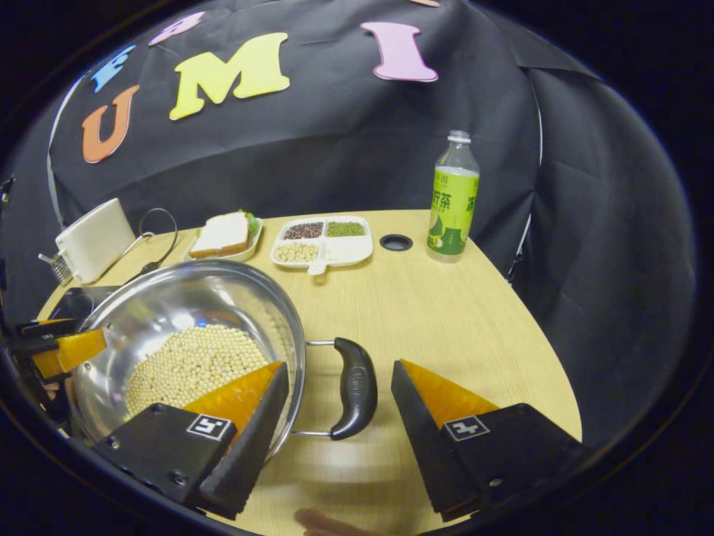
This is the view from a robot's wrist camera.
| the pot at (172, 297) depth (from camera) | 22 cm |
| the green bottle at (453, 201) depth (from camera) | 28 cm |
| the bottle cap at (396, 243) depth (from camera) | 39 cm |
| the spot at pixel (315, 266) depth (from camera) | 32 cm |
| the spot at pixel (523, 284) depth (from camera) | 72 cm |
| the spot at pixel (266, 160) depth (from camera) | 54 cm |
